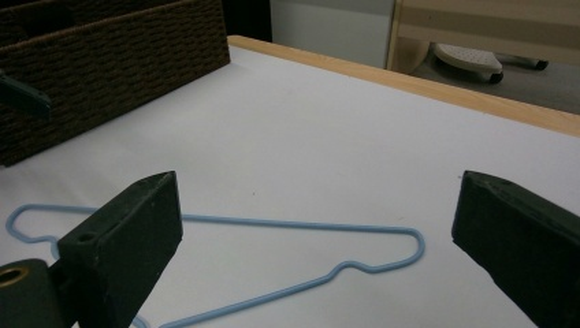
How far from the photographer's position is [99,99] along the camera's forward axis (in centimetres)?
39.4

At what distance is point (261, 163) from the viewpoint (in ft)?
1.079

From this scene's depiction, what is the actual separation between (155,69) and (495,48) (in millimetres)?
1270

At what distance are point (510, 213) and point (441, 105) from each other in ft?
1.178

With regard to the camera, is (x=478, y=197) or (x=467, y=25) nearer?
(x=478, y=197)

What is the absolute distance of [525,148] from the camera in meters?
0.317

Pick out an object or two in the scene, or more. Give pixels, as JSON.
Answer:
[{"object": "hanger", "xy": [294, 224]}]

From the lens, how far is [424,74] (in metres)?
1.648

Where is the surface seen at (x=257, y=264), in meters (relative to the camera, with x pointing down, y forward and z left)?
(0.080, 0.237, 0.025)

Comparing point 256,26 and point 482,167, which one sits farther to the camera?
point 256,26

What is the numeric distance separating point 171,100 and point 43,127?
0.161 meters

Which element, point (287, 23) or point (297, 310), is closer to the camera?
point (297, 310)

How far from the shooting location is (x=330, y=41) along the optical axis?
4.750ft

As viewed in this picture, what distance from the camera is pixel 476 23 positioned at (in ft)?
3.745

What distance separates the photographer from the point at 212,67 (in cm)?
51.4

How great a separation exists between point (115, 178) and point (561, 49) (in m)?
1.407

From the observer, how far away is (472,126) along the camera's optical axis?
0.353 meters

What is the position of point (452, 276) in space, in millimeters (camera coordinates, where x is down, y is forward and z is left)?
(83, 218, -121)
